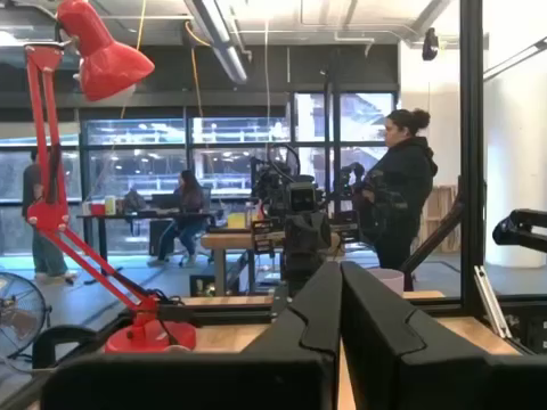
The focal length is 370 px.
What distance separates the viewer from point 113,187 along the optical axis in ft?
15.292

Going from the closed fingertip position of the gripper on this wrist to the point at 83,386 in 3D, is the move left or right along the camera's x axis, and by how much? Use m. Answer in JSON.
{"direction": "left", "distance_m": 0.040}

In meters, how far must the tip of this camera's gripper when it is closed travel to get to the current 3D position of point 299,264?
0.650

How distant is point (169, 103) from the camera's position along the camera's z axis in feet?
14.973

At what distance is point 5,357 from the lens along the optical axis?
8.697 feet

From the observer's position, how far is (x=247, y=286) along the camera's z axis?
3229mm

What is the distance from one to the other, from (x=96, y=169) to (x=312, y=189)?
4591 millimetres

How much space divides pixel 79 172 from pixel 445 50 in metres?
4.751

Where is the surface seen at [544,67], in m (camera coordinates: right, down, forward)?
(2.962, -1.510, 3.736)

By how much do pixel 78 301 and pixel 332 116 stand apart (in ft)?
11.288

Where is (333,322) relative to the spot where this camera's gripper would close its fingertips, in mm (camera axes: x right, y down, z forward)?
(-11, 2, -41)

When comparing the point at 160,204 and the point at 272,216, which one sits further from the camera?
the point at 160,204

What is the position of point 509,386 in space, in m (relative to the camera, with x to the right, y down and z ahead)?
(0.023, 0.018, 0.033)

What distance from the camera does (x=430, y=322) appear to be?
66mm

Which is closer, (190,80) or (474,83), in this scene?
(474,83)

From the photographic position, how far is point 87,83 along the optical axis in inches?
23.71

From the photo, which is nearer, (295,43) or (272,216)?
(272,216)

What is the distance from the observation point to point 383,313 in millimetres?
71

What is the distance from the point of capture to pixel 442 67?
14.659 ft

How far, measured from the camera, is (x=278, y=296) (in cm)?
81.0

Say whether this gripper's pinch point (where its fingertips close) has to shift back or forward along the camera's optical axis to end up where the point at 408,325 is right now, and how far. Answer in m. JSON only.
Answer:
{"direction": "back", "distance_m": 0.043}

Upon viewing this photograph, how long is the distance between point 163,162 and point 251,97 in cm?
132.2

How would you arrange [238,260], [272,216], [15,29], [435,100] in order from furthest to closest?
[435,100], [15,29], [238,260], [272,216]

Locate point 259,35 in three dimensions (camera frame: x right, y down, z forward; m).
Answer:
(-0.159, -1.998, 4.405)

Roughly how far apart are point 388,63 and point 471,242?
4.425 metres

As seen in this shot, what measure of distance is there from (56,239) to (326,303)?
23.86 inches

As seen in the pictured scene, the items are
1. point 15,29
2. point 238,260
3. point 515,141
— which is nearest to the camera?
point 238,260
